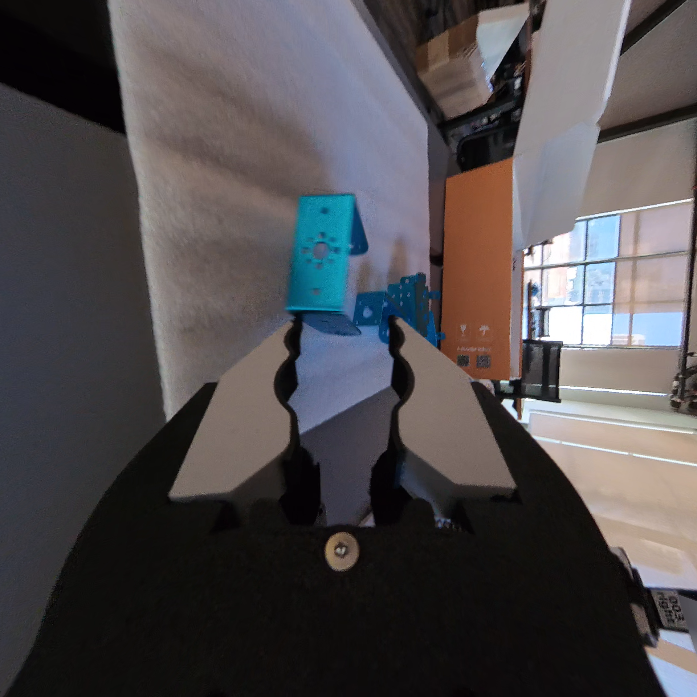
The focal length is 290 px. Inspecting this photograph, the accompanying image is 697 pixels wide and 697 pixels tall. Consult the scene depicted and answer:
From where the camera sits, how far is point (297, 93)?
0.527ft

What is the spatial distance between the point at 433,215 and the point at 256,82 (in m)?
0.290

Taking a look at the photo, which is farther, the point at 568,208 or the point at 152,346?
the point at 568,208

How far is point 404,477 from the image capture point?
73 millimetres

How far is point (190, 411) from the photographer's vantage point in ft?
0.269

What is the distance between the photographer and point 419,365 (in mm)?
101

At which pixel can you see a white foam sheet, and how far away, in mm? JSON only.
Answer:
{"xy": [245, 151], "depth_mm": 134}

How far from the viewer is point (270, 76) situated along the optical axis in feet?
0.475

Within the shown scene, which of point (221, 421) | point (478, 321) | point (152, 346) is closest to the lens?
point (221, 421)

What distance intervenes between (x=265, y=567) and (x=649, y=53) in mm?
7573

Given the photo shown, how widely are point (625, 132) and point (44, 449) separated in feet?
23.515

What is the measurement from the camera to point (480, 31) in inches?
80.21

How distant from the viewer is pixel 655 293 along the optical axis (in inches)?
191.96

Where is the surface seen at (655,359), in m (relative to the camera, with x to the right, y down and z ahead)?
(5.171, 0.193, 4.932)

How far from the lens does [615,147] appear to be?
478.0cm

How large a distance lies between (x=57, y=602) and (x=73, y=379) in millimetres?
65

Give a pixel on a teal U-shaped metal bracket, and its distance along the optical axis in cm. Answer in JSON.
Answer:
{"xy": [320, 252], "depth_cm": 14.3}

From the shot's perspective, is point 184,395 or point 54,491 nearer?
point 54,491

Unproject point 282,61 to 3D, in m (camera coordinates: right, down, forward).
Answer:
(-0.034, -0.148, 0.150)
